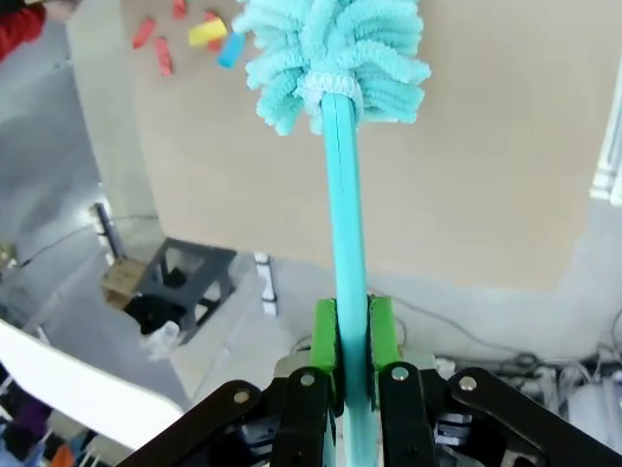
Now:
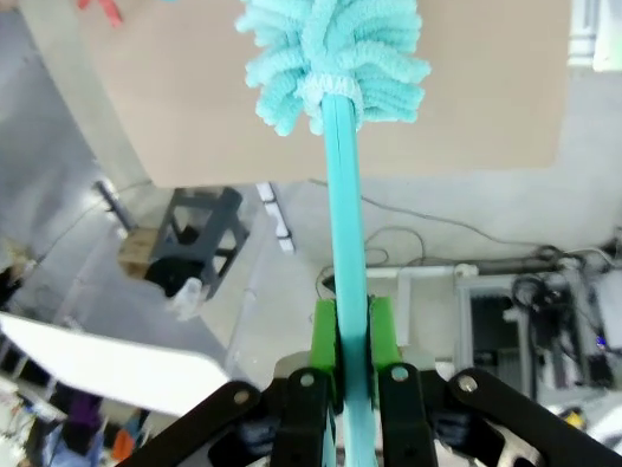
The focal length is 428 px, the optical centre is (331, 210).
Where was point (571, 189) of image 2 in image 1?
[560, 302]
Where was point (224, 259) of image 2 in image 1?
[205, 309]
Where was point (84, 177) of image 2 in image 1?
[85, 196]
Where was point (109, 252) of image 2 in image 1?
[93, 274]
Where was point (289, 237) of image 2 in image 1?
[274, 301]
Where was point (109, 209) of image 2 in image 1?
[102, 233]
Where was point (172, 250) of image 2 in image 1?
[156, 289]
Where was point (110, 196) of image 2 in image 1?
[106, 221]
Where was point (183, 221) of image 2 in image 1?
[173, 263]
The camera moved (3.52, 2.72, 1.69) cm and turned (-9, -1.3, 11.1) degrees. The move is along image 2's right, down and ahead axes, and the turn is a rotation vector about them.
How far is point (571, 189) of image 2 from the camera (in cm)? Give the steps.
Same point in image 1: (560, 302)
Lens distortion: too large to triangulate
Depth by eye ~ 159.1 cm
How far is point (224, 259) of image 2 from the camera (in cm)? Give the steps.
Same point in image 1: (205, 309)
Lens distortion: too large to triangulate
Depth by eye ~ 199.9 cm
